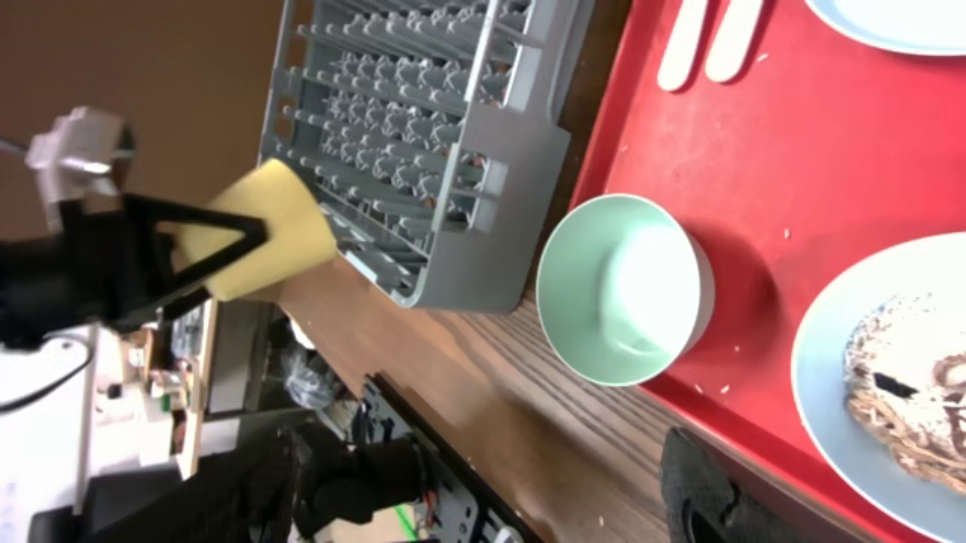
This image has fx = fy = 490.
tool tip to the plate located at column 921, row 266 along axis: 0.12 m
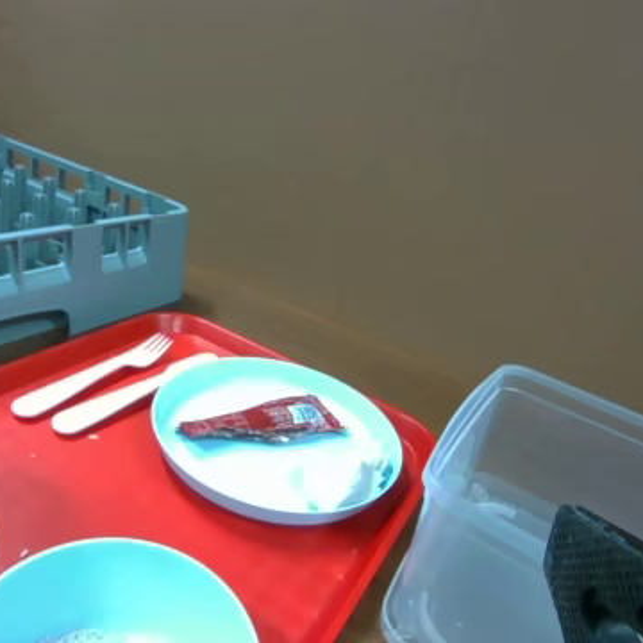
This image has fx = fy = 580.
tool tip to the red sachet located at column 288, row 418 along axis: 0.30 m
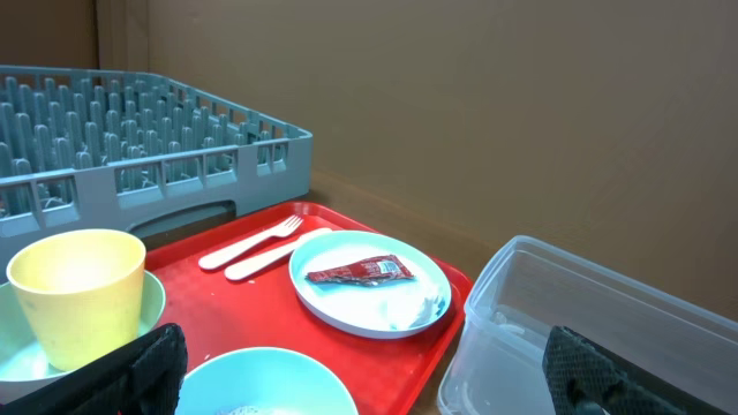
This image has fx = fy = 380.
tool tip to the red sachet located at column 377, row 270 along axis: 0.30 m
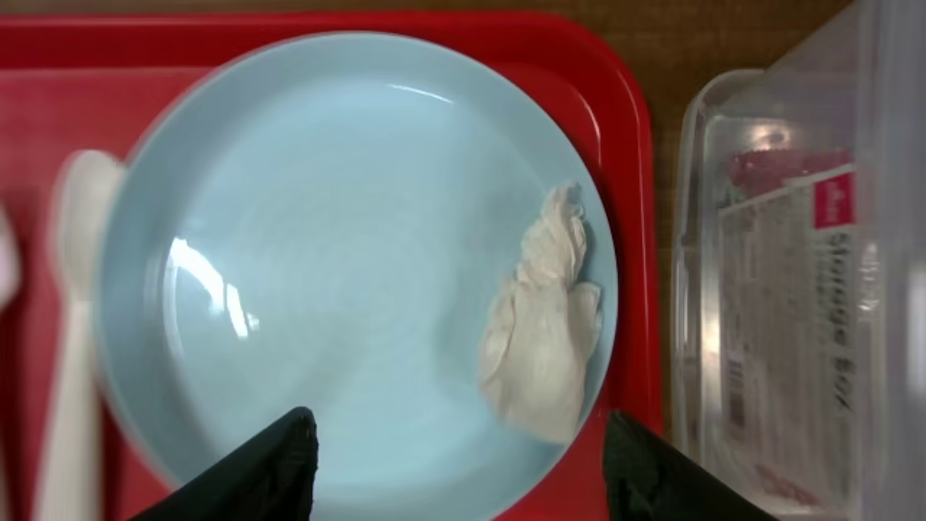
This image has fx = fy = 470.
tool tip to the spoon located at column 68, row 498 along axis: 0.05 m
